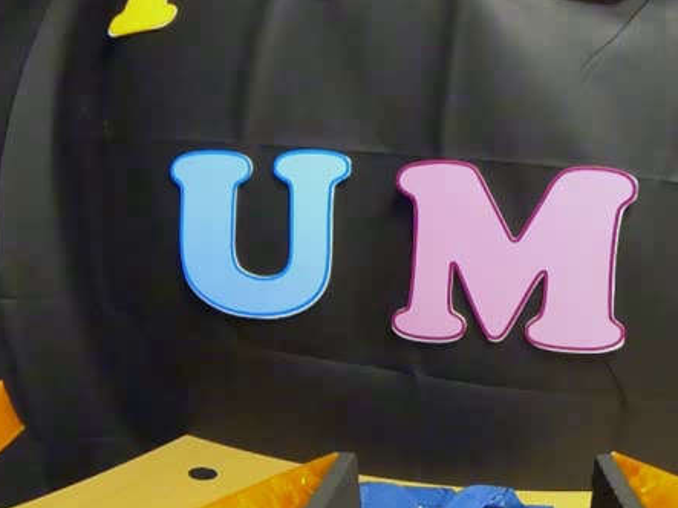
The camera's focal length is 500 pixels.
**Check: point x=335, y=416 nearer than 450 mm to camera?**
no

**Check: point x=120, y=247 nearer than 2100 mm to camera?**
yes

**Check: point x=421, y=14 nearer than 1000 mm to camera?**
yes

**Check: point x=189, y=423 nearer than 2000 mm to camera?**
yes

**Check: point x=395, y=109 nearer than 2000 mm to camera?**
yes

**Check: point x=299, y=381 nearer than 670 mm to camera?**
no

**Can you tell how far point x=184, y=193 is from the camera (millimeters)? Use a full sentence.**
The distance between the lens and point x=184, y=193 is 833 mm.

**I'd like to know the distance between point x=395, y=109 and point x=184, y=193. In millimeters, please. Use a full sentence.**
The segment joining point x=395, y=109 and point x=184, y=193 has a length of 399 mm.

